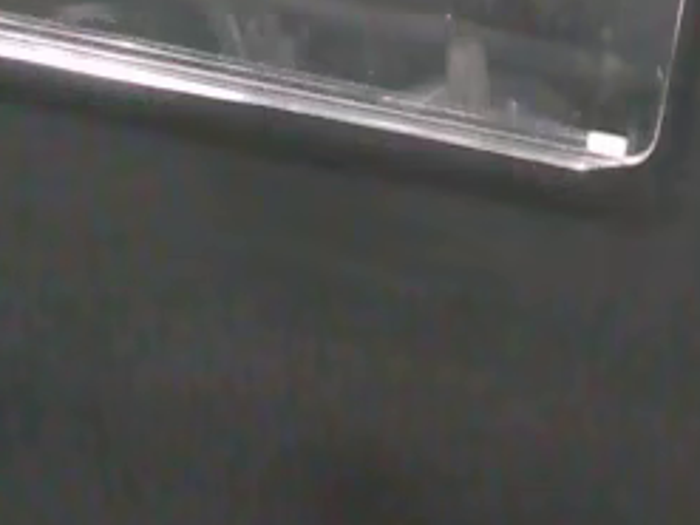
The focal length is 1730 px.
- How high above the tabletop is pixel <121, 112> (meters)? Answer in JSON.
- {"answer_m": 0.000}
